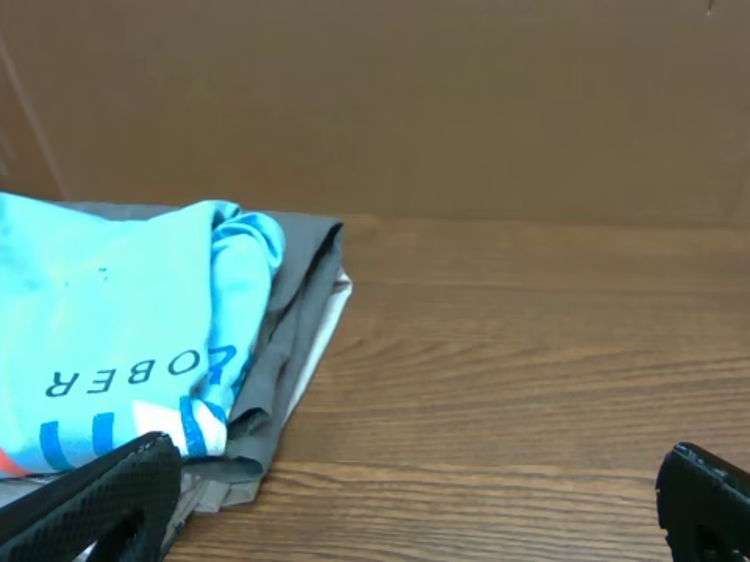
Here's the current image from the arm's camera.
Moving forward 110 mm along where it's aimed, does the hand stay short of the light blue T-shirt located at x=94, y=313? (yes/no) Yes
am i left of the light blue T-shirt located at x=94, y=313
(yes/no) No
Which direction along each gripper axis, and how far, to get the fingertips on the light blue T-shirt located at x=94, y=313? Left: 167 mm, then down: 54 mm, then forward: 152 mm
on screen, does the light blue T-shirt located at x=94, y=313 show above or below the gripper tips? Above
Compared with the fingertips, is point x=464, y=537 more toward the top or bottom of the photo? Bottom
